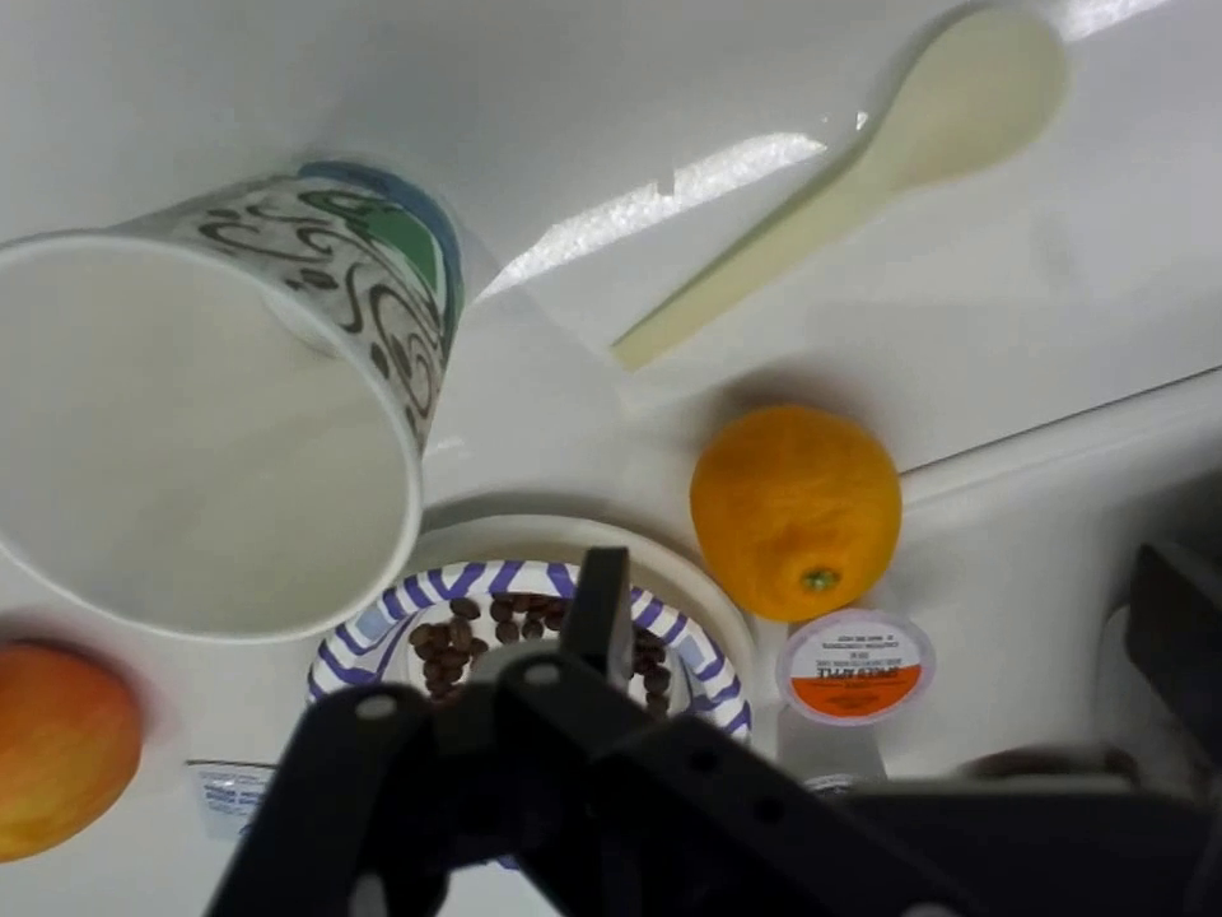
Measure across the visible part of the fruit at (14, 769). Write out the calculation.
True size ≈ 7.1 cm
Edge pixels: (14, 645), (14, 859)
Size in the image = 859 - 645 = 214 px
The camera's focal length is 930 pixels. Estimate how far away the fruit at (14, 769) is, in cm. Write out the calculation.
Distance from the camera = focal length · true size / size in the image = 930 · 7.1 / 214 = 30.9 cm
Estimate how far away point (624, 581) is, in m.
0.14
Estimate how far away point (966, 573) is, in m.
0.33
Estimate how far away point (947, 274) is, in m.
0.27
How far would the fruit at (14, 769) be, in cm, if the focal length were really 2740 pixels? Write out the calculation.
Distance from the camera = focal length · true size / size in the image = 2740 · 7.1 / 214 = 90.9 cm
